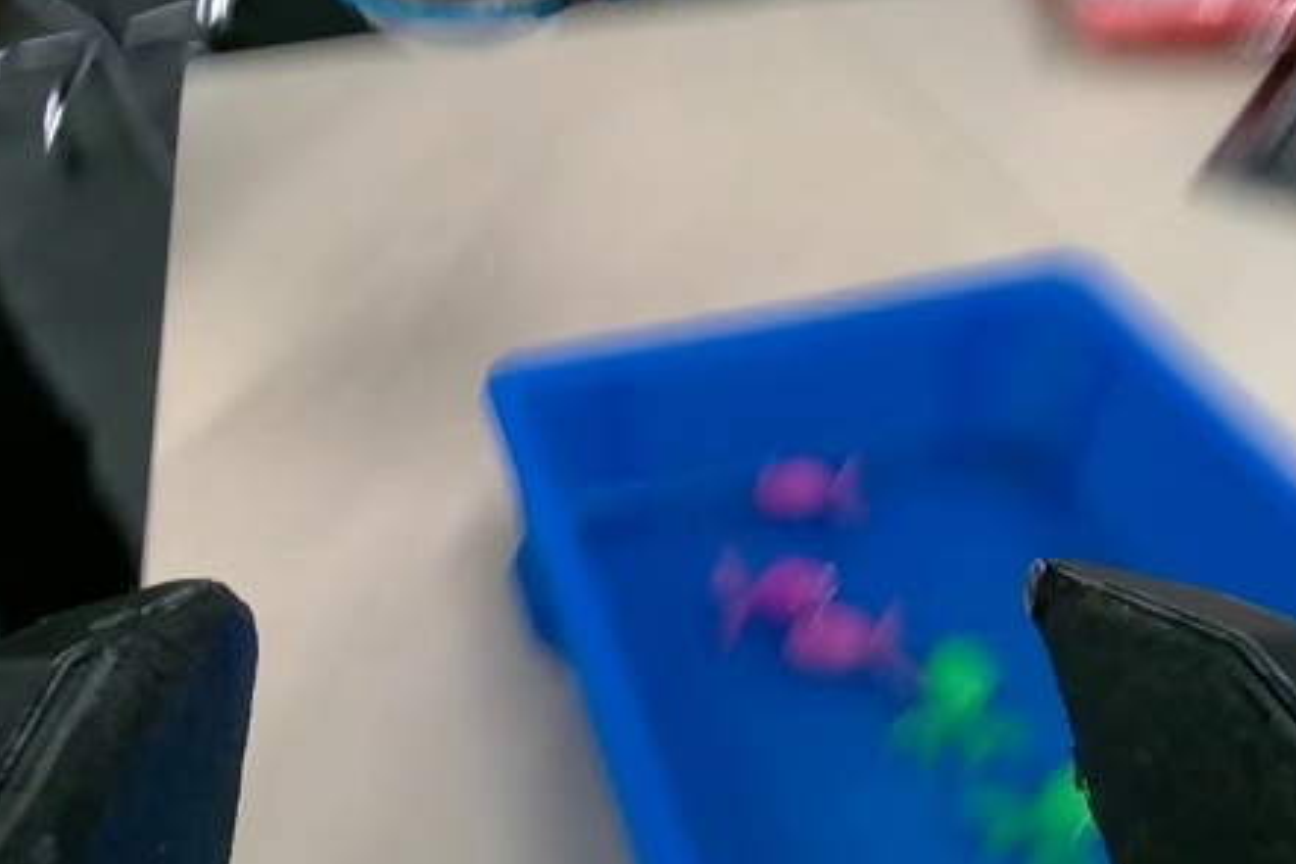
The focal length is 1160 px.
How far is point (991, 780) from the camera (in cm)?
27.9
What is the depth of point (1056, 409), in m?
0.359
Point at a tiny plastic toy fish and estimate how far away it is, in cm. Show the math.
Location: (956, 712)
Opposite edges: (921, 688), (1022, 736)
Size in the image = sqrt((1022 - 921)^2 + (736 - 688)^2) = 112 px
Actual size: about 2.7 cm
Distance = focal length * actual size / size in the image = 1160 * 2.7 / 112 = 28.0 cm
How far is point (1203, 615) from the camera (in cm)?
7.6
